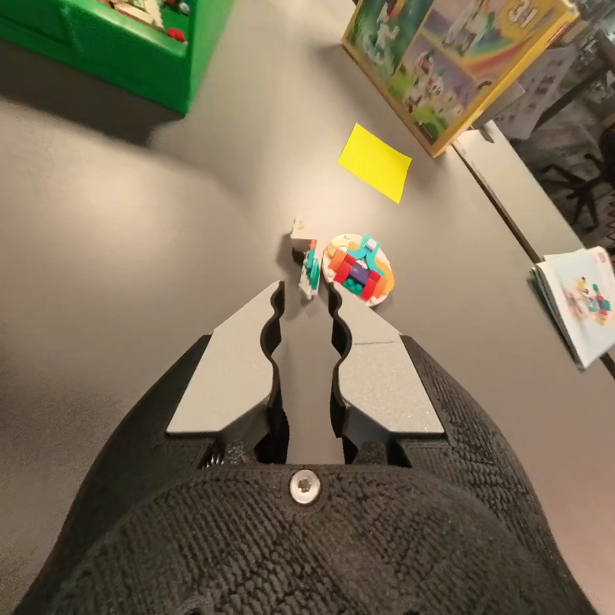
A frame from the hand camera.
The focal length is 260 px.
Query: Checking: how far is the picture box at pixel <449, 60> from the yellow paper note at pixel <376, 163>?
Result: Somewhere around 12.7cm.
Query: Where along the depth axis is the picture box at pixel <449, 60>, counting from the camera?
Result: The depth is 27.1cm.
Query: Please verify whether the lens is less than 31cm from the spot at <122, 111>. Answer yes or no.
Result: Yes.
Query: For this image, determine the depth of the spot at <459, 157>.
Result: It's about 35.9cm away.
